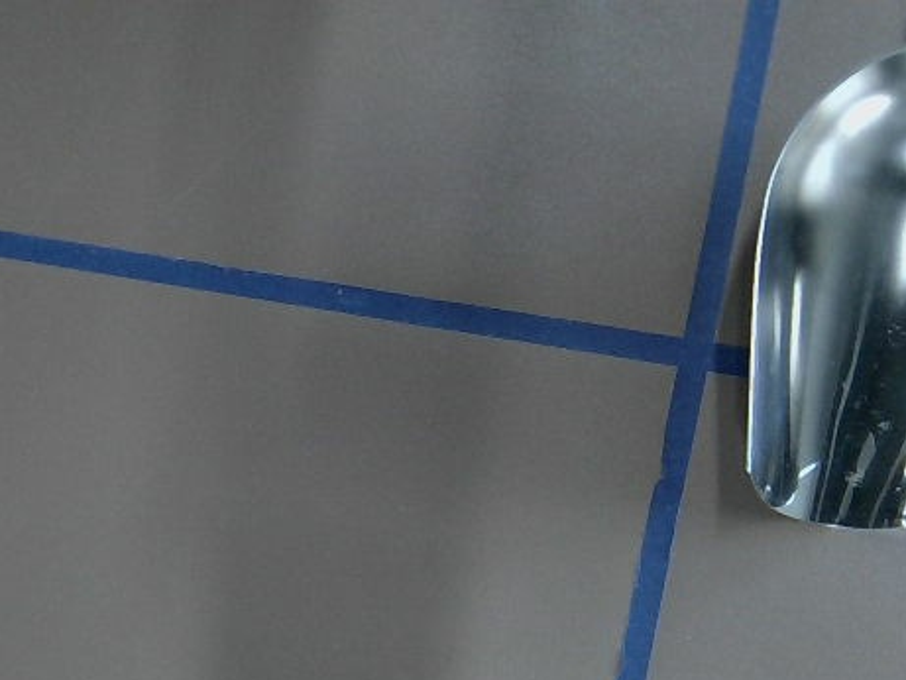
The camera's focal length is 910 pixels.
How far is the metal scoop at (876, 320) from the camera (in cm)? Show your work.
Physical size: about 14.2 cm
Edges: (876, 61), (876, 527)
Size in pixels = 527 - 61 = 466 px
Distance = focal length * physical size / size in pixels = 910 * 14.2 / 466 = 27.7 cm
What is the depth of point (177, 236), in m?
0.335
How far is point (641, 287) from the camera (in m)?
0.314
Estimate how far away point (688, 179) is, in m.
0.311
